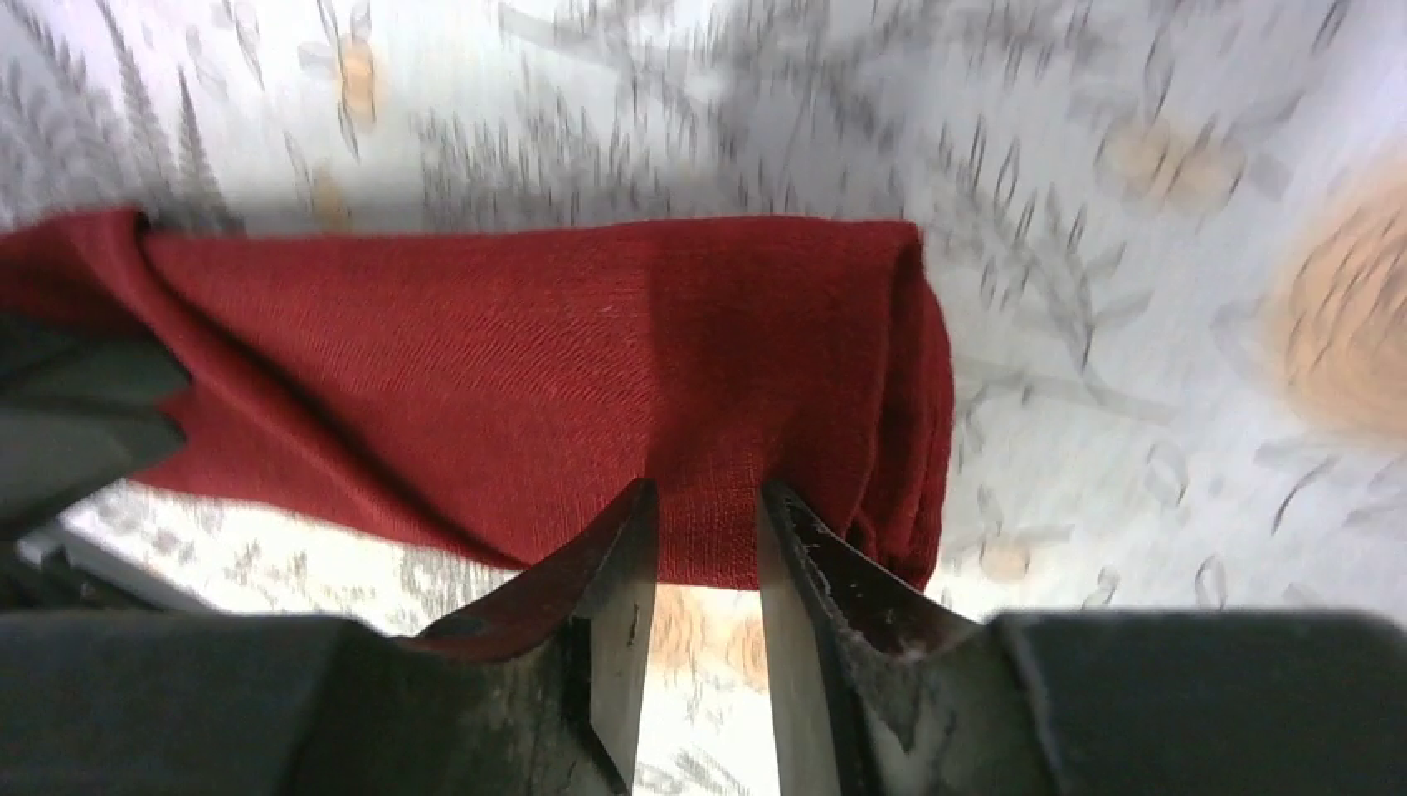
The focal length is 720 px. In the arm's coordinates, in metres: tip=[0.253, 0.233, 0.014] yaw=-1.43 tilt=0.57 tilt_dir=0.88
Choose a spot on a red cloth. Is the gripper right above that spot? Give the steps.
Red cloth: pixel (452, 380)
Where the gripper would land: (706, 494)
Gap right in the image ~ -0.060 m
Gap up in the image ~ 0.018 m
Image right, in the arm's axes = (cos(yaw), sin(yaw)) = (cos(-1.43), sin(-1.43)) = (0.140, -0.990)
Image up, in the arm's axes = (-sin(yaw), cos(yaw)) = (0.990, 0.140)
Move = gap right * image right + gap up * image up = -0.060 * (0.140, -0.990) + 0.018 * (0.990, 0.140) = (0.009, 0.062) m
Goal = tip + move = (0.253, 0.233) + (0.009, 0.062) = (0.262, 0.295) m
Distance to move = sqrt(0.009**2 + 0.062**2) = 0.063 m
Lined up (within 0.02 m)? 0.063 >= 0.02, so no
